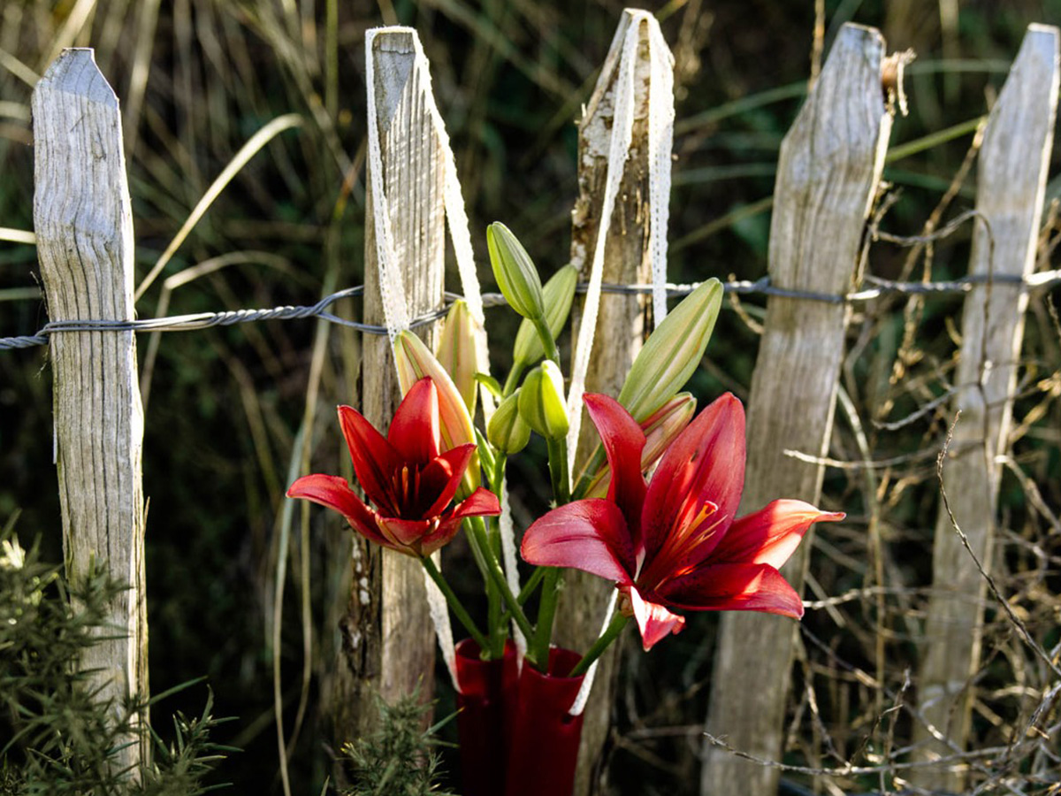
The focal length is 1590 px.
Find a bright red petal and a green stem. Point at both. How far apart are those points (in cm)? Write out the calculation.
Bright red petal: at (696, 484), depth ≈ 78.4 cm
Green stem: at (552, 571), depth ≈ 84.9 cm
Difference in the image plane ≈ 8.6 cm
Depth difference = 84.9 - 78.4 = 6.5 cm
Distance = √(difference in the image plane² + depth difference²) = √(8.6² + 6.5²) = 10.8 cm
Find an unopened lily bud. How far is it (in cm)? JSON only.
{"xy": [446, 398], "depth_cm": 81.4}
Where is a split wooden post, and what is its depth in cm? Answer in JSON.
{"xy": [91, 361], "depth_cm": 82.6}
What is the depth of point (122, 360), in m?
0.830
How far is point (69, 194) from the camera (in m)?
0.803
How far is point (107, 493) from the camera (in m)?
0.840
